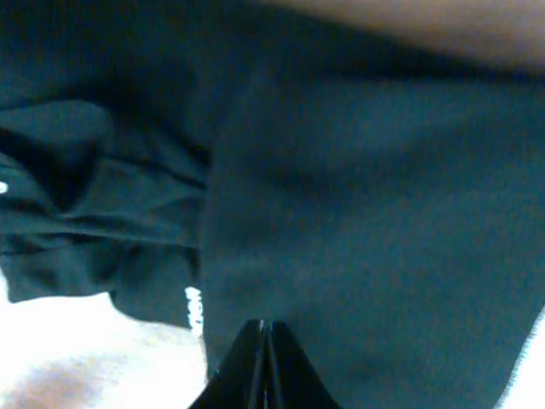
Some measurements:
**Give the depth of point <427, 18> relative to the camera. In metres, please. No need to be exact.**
0.15 metres

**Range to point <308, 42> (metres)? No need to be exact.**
0.16 metres

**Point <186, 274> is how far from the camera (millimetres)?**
196 millimetres

